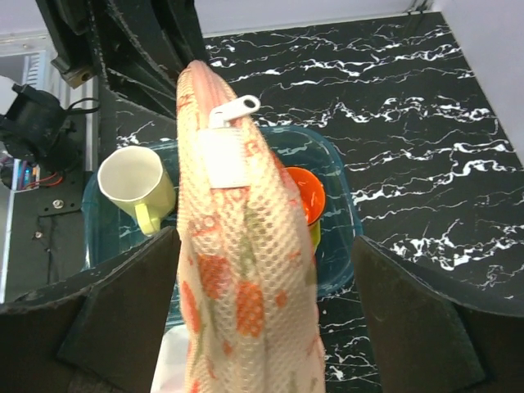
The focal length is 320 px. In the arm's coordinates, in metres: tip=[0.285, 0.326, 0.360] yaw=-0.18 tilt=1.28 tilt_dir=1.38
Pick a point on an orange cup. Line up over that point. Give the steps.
Orange cup: pixel (308, 183)
Where the gripper would land: (261, 241)
Gap right in the image ~ 0.072 m
Gap up in the image ~ 0.152 m
Image right, in the arm's axes = (cos(yaw), sin(yaw)) = (cos(-0.18), sin(-0.18)) = (0.984, -0.179)
Image up, in the arm's axes = (-sin(yaw), cos(yaw)) = (0.179, 0.984)
Move = gap right * image right + gap up * image up = 0.072 * (0.984, -0.179) + 0.152 * (0.179, 0.984) = (0.098, 0.137) m
Target = tip + move = (0.285, 0.326) + (0.098, 0.137) = (0.383, 0.463) m
Distance to move = sqrt(0.098**2 + 0.137**2) = 0.168 m
Lined up already (within 0.02 m)? 0.168 >= 0.02, so no
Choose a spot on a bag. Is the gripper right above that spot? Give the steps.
Bag: pixel (248, 269)
Where the gripper would land: (261, 241)
Gap right in the image ~ -0.006 m
Gap up in the image ~ -0.018 m
Image right, in the arm's axes = (cos(yaw), sin(yaw)) = (cos(-0.18), sin(-0.18)) = (0.984, -0.179)
Image up, in the arm's axes = (-sin(yaw), cos(yaw)) = (0.179, 0.984)
Move = gap right * image right + gap up * image up = -0.006 * (0.984, -0.179) + (-0.018) * (0.179, 0.984) = (-0.009, -0.017) m
Target = tip + move = (0.285, 0.326) + (-0.009, -0.017) = (0.276, 0.309) m
Distance to move = sqrt((-0.009)**2 + (-0.017)**2) = 0.019 m
Lined up (within 0.02 m)? 0.019 < 0.02, so yes
